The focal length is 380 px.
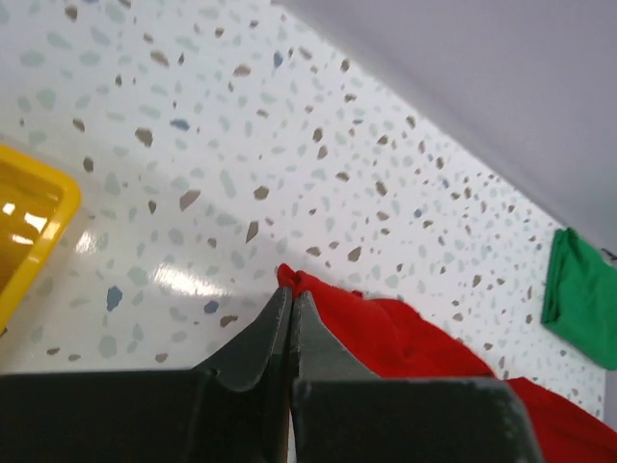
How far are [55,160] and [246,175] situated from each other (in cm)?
17.7

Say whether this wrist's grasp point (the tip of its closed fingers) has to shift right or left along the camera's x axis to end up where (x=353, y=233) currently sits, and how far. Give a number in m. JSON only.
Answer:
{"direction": "right", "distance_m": 0.057}

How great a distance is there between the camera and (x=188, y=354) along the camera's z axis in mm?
359

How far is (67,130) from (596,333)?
0.842m

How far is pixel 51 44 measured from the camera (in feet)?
1.121

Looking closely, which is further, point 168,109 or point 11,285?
point 168,109

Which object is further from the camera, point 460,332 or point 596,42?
point 460,332

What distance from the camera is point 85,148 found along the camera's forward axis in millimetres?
342

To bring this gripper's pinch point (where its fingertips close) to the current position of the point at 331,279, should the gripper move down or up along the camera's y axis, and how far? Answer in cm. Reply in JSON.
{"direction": "down", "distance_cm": 2.9}

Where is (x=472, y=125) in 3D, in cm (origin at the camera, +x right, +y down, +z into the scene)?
(25.3, -17.4, 59.7)

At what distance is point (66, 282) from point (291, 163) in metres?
0.258

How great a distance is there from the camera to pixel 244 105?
42.8 cm

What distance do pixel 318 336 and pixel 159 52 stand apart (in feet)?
1.313

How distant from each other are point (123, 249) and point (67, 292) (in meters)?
0.058

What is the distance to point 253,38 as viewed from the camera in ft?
1.469

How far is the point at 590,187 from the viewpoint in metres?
0.644

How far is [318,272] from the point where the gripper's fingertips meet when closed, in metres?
0.295

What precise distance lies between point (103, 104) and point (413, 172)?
0.394m

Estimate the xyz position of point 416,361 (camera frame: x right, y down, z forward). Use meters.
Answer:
(0.125, 0.154, 0.457)

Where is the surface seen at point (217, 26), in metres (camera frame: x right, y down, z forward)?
(-0.112, -0.238, 0.427)

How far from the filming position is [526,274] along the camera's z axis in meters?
0.642

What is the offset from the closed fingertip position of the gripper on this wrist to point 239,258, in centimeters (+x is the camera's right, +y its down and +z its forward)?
(-7.1, 0.1, 25.0)

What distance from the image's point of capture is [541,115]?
537mm

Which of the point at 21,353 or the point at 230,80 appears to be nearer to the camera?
the point at 21,353

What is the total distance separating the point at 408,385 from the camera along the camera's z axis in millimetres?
33

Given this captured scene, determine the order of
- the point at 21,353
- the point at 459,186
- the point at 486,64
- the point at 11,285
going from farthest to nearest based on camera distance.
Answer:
the point at 459,186
the point at 486,64
the point at 21,353
the point at 11,285

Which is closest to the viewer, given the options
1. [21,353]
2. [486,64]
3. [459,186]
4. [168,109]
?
[21,353]
